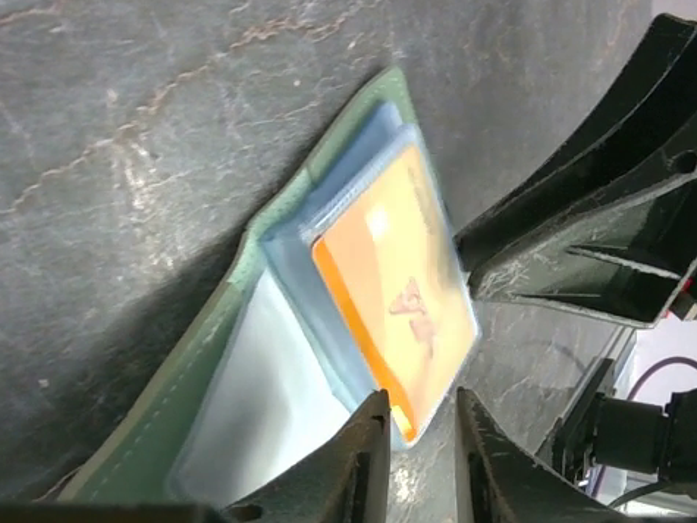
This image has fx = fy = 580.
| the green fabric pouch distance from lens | 121 mm. |
